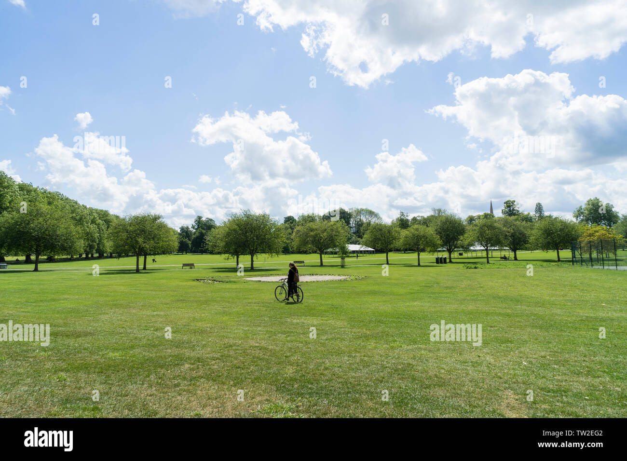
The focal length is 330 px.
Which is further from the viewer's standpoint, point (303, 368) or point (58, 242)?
point (58, 242)

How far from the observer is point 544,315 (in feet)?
45.3

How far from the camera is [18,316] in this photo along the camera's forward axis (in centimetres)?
1355

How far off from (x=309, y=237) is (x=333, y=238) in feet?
15.4

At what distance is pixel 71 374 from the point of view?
7371mm

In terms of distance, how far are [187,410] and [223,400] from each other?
2.15 ft

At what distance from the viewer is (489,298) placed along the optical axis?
19.0 m

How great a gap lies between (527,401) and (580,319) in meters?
9.58

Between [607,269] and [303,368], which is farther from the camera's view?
[607,269]

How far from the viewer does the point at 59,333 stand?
36.1 feet

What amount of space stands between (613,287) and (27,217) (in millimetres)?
68031

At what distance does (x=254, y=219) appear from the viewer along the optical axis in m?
54.5

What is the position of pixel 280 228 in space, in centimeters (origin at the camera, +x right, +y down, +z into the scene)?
(-551, -37, 5575)

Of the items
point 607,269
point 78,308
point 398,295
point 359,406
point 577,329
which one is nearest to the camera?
point 359,406

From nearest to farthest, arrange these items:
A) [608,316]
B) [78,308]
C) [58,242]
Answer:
1. [608,316]
2. [78,308]
3. [58,242]

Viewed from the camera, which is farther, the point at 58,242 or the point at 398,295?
the point at 58,242

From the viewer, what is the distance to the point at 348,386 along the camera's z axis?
22.1 ft

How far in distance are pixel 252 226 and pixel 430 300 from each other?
3919 cm

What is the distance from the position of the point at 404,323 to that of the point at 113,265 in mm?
68924

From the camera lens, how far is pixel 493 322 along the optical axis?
12703mm

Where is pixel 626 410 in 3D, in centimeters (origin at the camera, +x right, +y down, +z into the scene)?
(533, 306, 561)

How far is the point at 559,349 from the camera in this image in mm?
9078

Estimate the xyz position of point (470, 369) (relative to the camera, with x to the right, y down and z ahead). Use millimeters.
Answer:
(3680, 3251, 7695)
